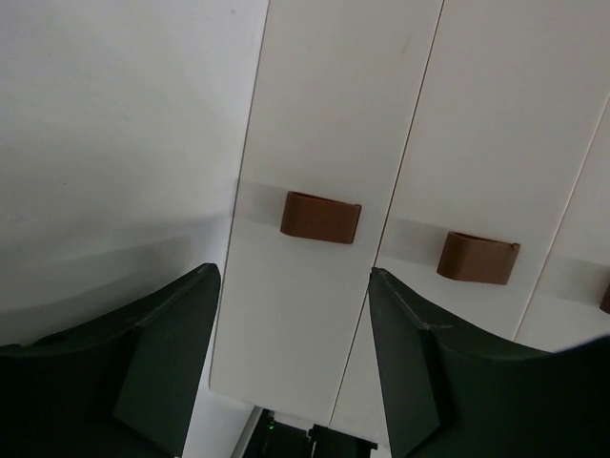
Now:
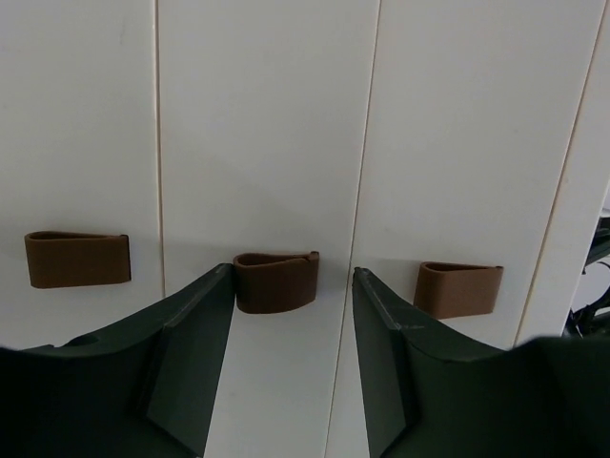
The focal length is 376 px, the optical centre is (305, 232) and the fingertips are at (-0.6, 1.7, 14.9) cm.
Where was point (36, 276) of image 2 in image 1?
[285, 224]
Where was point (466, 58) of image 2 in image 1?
out of view
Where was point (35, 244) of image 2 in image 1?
[293, 199]
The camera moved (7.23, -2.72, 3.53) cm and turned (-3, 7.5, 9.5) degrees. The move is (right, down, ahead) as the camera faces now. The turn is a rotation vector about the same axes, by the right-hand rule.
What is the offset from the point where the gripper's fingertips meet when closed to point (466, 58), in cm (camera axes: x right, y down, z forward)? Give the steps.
Match in image 1: out of view, so can't triangulate
Depth ≈ 13.2 cm
Right of the camera = (x − centre x) × depth / focal length = (466 − 305) × 13.2 / 376 = 5.7 cm
Down from the camera = (y − centre y) × depth / focal length = (58 − 232) × 13.2 / 376 = -6.1 cm
Offset = (right, down, depth) − fingertips = (5.7, -6.1, 13.2) − (-0.6, 1.7, 14.9) = (6.3, -7.8, -1.7) cm
Between the fingers? no
